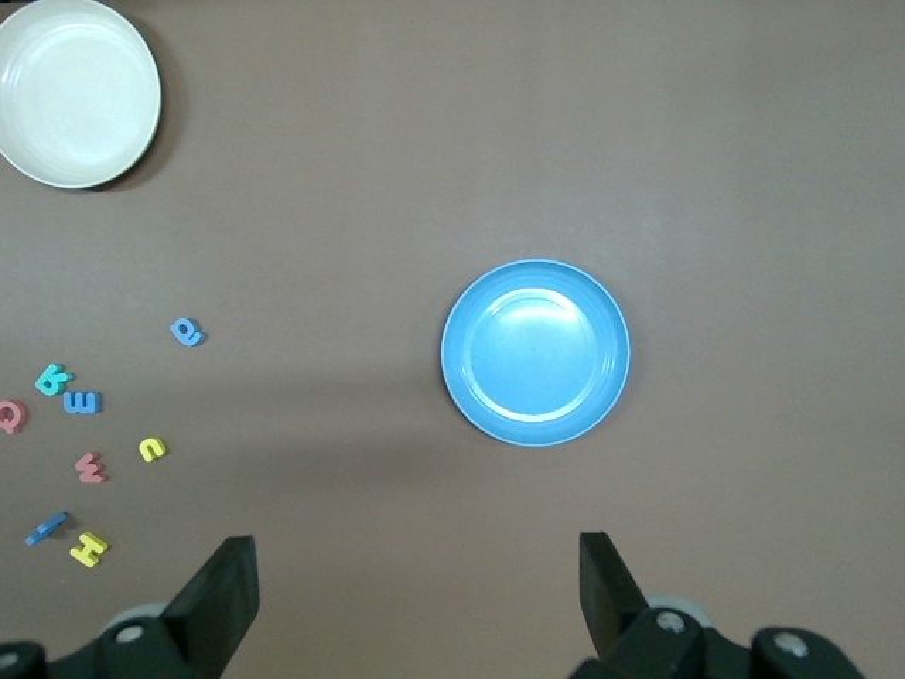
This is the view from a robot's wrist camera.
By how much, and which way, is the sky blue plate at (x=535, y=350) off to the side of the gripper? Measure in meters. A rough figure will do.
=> 0.10 meters right
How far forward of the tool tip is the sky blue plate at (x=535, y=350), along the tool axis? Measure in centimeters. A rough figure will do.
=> 43 centimeters
